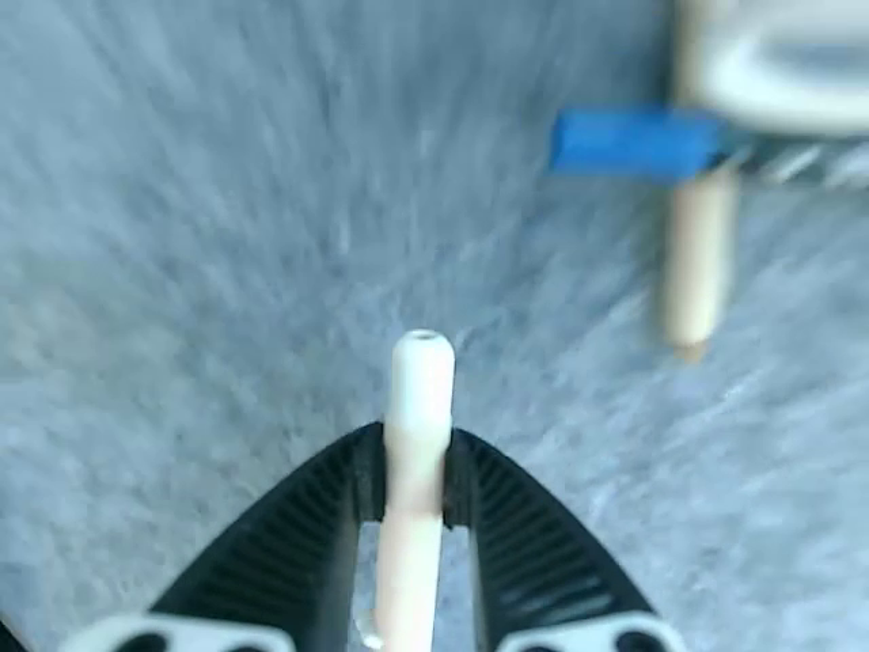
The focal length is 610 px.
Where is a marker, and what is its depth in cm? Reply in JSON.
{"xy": [633, 141], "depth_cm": 11.0}
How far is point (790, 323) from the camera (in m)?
0.137
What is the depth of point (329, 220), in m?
0.129
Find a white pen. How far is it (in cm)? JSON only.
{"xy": [418, 393], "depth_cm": 11.7}
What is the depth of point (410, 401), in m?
0.117
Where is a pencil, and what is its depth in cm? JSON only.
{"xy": [701, 258], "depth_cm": 12.5}
